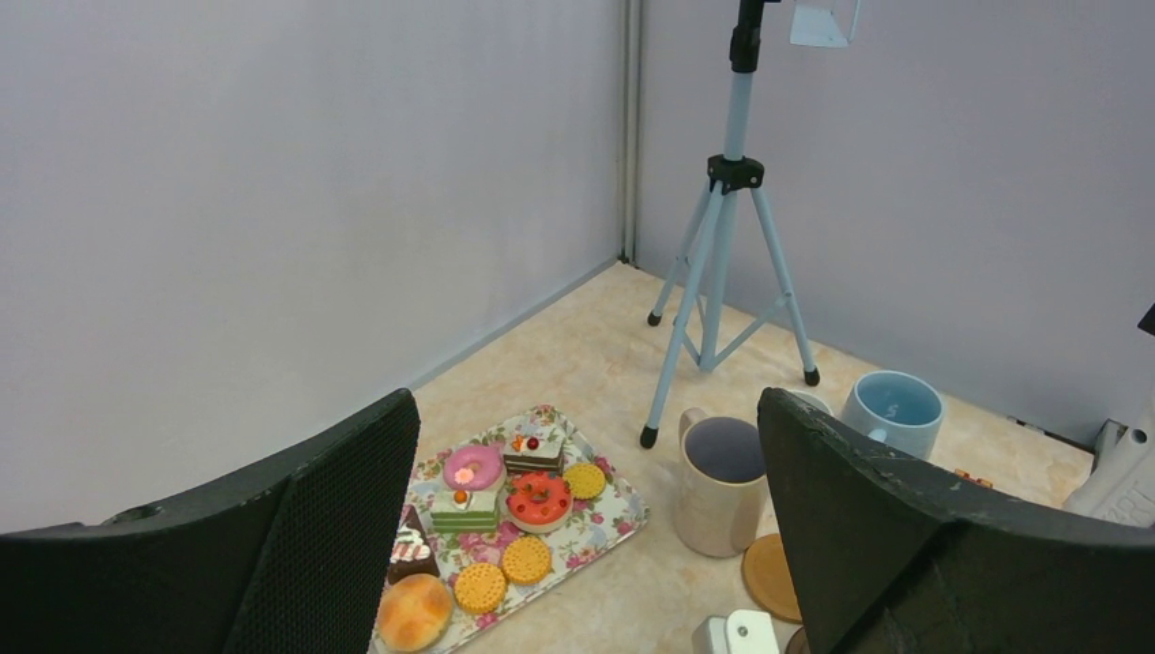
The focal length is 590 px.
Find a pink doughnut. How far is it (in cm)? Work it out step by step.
Pixel: (474, 469)
Edge pixels: (443, 468), (503, 468)
Apparent size = 503 − 443 = 60 px
Physical size ≈ 6.5 cm
Depth = focal length × physical size ÷ apparent size = 590 × 6.5 ÷ 60 = 63.9 cm
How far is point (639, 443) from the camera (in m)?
0.707
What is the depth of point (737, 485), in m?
0.513
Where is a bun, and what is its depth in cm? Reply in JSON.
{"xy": [414, 612], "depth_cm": 50.3}
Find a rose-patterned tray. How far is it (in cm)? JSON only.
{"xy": [608, 518], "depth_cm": 61.8}
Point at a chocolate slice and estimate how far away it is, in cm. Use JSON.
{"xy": [410, 559], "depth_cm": 54.5}
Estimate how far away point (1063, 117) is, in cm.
60.0
